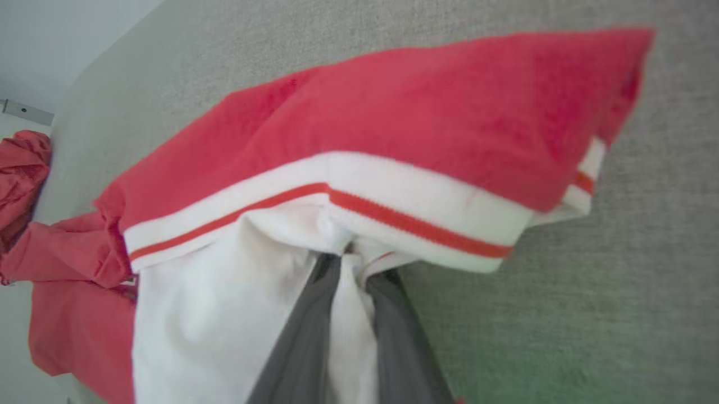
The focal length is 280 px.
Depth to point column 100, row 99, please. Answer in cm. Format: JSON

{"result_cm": 28.4}

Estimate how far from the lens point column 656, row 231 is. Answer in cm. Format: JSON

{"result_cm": 6.9}

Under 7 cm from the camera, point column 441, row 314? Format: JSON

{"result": false}

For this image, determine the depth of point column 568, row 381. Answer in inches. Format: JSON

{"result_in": 2.9}

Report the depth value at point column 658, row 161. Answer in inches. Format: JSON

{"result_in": 2.8}

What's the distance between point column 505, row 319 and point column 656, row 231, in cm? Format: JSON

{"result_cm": 4.6}

